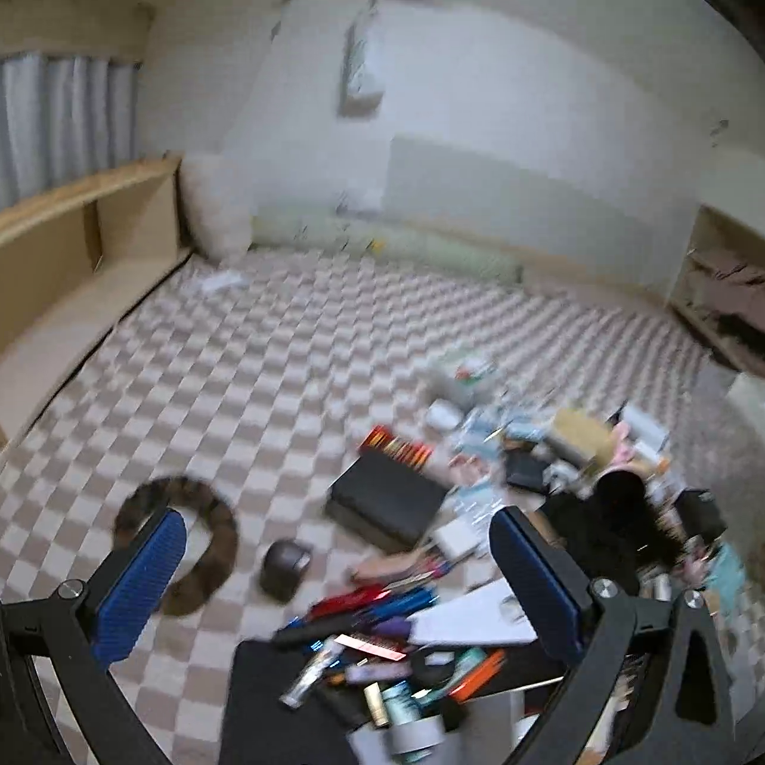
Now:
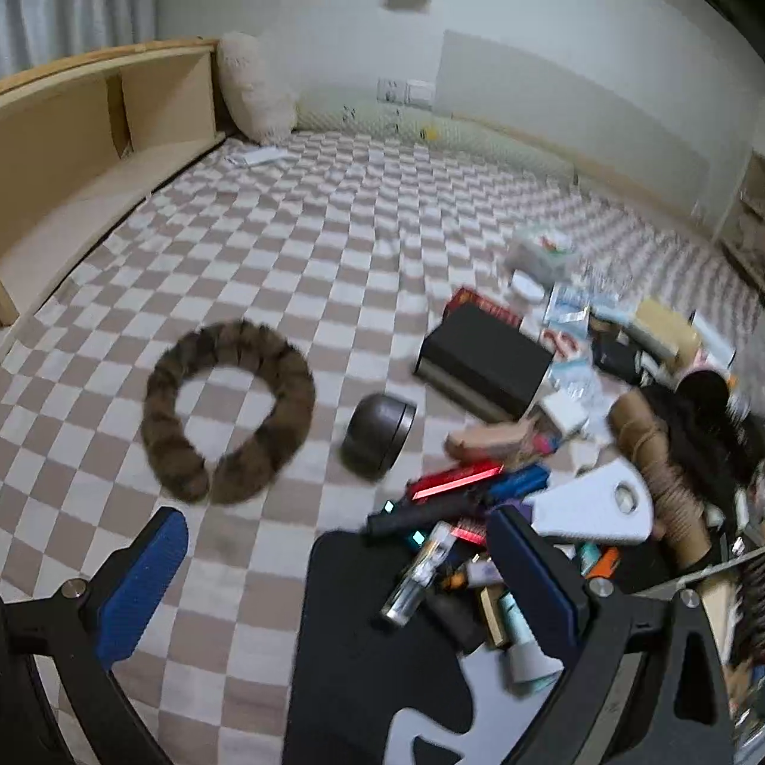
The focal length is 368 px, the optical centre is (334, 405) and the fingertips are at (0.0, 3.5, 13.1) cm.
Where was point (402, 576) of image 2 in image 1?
[299, 673]
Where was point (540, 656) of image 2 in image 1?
[418, 733]
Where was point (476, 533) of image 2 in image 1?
[366, 642]
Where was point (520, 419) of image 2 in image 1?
[413, 549]
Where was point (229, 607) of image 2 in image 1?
[176, 687]
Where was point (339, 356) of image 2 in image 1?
[264, 500]
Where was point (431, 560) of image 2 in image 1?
[320, 664]
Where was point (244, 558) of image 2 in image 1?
[186, 655]
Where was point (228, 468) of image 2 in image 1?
[173, 593]
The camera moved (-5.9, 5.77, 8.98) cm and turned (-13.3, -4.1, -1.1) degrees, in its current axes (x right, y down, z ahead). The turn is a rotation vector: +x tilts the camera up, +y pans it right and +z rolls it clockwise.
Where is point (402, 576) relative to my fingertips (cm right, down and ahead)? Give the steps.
In image 1: (299, 673)
Lens distortion: too large to triangulate
Estimated depth ≈ 22.0 cm
Right of the camera ≈ 4.4 cm
Down from the camera ≈ 11.2 cm
Offset = (right, down, depth) − fingertips = (4.4, 11.2, 22.0) − (0.0, 3.5, 13.1) = (4.4, 7.7, 8.9) cm
Between the fingers? no
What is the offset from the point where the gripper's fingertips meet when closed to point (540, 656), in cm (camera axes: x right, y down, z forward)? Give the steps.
In image 1: (418, 733)
Lens distortion: too large to triangulate
Estimated depth ≈ 16.5 cm
Right of the camera ≈ 13.1 cm
Down from the camera ≈ 15.9 cm
Offset = (right, down, depth) − fingertips = (13.1, 15.9, 16.5) − (0.0, 3.5, 13.1) = (13.1, 12.4, 3.4) cm
Between the fingers? no
